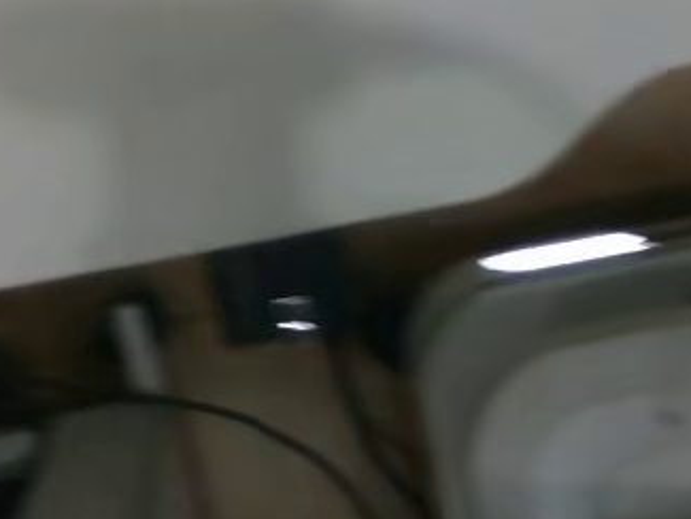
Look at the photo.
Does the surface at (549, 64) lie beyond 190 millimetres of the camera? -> Yes.
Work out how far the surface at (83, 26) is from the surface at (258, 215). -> ~63 millimetres.
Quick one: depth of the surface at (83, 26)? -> ~330 millimetres.
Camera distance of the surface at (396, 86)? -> ~339 millimetres.
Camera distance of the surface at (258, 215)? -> ~343 millimetres.
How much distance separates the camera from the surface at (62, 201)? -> ~338 millimetres.
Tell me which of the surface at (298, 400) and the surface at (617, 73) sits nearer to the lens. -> The surface at (617, 73).
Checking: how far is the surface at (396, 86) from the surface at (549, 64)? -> ~41 millimetres.
